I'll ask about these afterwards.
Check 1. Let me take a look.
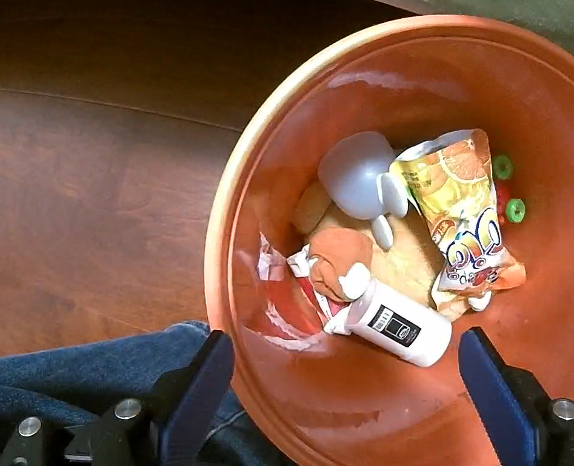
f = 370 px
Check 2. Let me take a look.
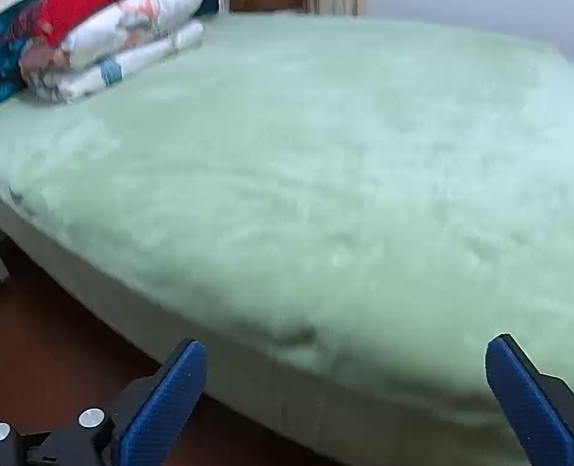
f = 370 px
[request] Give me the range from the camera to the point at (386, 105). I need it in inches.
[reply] 24.3 inches
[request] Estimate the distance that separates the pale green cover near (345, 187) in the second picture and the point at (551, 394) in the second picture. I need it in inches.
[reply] 13.6 inches
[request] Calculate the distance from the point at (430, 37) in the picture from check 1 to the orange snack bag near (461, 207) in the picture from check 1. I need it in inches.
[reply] 4.7 inches
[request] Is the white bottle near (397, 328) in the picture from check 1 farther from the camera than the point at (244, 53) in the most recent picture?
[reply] no
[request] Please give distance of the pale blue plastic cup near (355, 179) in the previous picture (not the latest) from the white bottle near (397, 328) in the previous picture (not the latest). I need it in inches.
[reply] 4.4 inches
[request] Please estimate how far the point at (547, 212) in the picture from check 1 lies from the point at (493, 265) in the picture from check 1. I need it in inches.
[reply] 2.4 inches
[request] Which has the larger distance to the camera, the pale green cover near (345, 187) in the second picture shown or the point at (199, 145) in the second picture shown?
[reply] the point at (199, 145) in the second picture shown
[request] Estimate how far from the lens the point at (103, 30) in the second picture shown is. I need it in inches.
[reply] 37.9 inches
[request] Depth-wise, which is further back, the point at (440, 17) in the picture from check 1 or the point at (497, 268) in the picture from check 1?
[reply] the point at (497, 268) in the picture from check 1
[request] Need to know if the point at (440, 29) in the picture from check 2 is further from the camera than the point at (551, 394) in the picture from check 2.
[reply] yes
